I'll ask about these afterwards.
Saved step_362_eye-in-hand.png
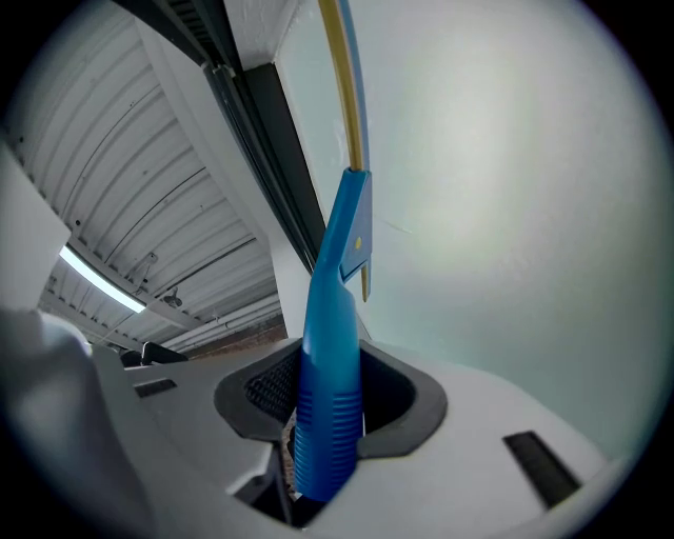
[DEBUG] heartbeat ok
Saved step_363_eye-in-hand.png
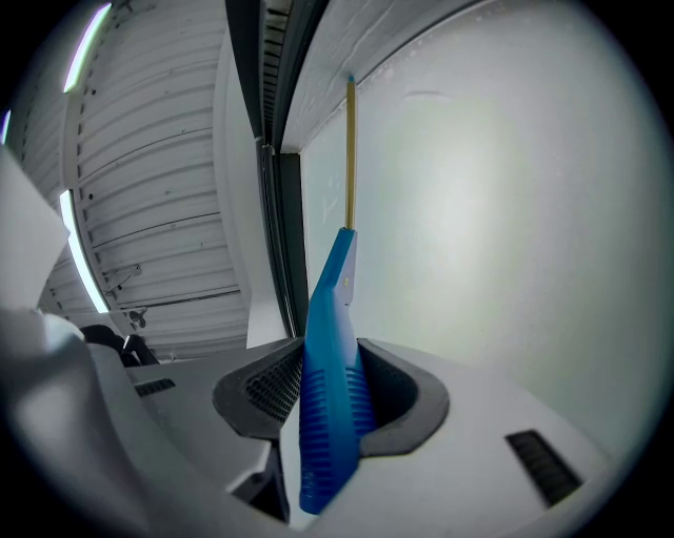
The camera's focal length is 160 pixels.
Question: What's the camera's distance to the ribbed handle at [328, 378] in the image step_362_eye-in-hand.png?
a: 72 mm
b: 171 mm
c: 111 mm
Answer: a: 72 mm

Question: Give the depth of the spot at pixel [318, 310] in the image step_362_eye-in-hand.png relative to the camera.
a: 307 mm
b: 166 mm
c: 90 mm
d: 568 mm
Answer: c: 90 mm

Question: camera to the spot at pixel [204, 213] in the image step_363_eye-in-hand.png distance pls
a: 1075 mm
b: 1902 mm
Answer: a: 1075 mm

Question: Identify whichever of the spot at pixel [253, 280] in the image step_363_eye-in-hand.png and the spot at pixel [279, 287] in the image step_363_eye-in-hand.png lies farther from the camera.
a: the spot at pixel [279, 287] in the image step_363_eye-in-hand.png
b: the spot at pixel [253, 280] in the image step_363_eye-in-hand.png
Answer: b: the spot at pixel [253, 280] in the image step_363_eye-in-hand.png

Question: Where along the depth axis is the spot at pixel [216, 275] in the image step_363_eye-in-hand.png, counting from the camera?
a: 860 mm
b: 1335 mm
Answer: b: 1335 mm

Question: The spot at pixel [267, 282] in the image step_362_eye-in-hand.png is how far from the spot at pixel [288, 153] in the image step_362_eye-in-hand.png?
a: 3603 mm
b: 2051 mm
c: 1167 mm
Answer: b: 2051 mm

